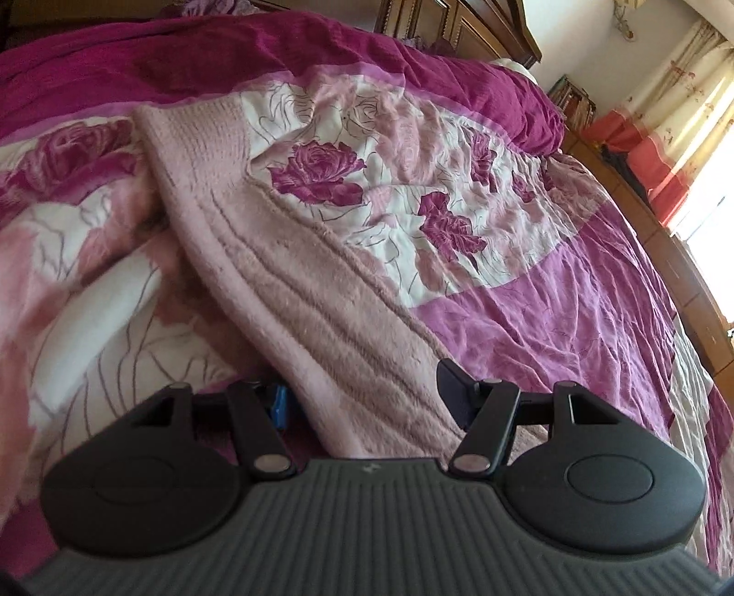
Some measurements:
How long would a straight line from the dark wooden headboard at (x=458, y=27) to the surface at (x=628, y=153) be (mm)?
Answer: 1632
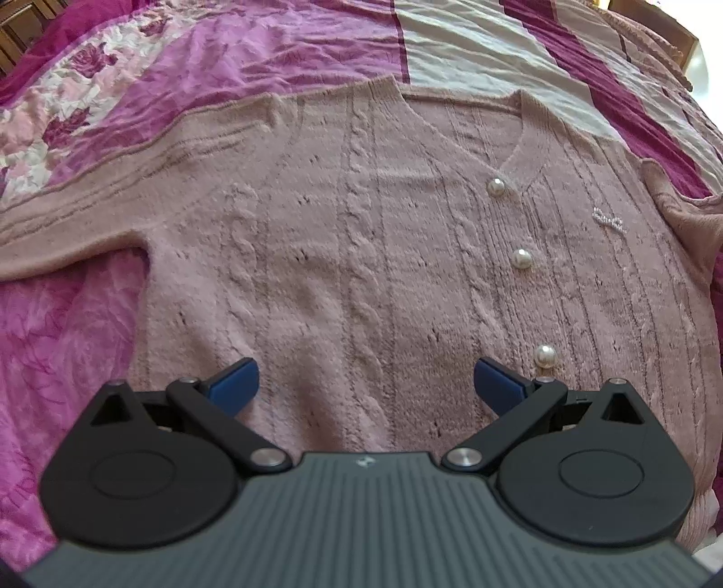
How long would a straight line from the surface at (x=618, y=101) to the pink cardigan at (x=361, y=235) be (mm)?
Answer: 538
